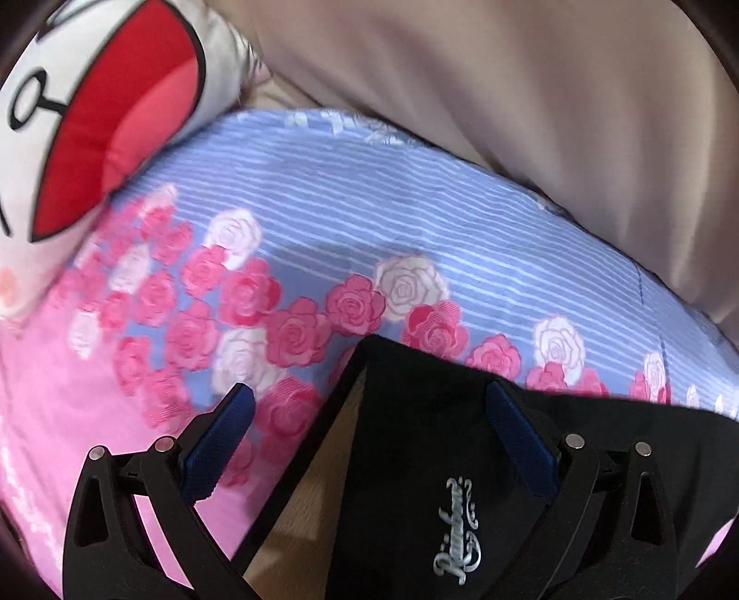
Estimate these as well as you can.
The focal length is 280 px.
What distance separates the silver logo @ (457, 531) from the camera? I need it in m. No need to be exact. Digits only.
0.08

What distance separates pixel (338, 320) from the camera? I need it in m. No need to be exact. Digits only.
0.12

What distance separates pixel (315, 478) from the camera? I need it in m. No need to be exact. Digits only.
0.09

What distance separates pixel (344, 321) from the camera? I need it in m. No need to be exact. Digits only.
0.12

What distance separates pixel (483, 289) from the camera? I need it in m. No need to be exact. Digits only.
0.13

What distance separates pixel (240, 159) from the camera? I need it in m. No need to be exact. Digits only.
0.17

